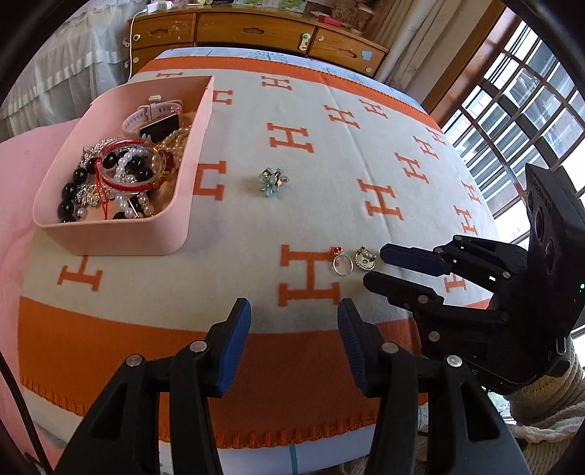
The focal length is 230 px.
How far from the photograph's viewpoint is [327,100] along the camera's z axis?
11.21 inches

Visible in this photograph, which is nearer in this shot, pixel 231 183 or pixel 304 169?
pixel 231 183

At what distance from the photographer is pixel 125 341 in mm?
104

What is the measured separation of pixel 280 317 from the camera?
14.0 cm

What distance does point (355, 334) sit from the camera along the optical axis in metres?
0.087

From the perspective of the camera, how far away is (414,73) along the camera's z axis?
680 mm

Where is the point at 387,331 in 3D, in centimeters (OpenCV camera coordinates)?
(7.4, 6.4, 15.4)

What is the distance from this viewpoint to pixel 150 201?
5.62 inches

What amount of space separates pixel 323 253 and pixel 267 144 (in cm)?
12.2

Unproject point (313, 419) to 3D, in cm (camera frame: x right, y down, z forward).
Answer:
(1.5, 11.1, 11.4)

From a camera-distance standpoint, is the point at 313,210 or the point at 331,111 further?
the point at 331,111

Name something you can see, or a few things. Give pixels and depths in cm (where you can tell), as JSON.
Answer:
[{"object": "pink box", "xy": [171, 234], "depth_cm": 12.0}, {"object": "red stone", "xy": [343, 261], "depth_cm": 17.0}, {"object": "pink sheet", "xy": [22, 175]}, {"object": "blue flower clip", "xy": [272, 180], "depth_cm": 16.9}, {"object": "wooden dresser", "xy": [255, 33]}, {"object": "round gold brooch", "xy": [365, 258], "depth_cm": 17.5}]

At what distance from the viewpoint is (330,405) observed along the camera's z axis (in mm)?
121

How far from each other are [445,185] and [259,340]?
0.333 metres

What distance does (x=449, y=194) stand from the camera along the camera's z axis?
10.62 inches

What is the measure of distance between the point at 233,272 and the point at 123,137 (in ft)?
0.627

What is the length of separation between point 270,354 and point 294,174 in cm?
14.9

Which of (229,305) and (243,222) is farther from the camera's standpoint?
(243,222)
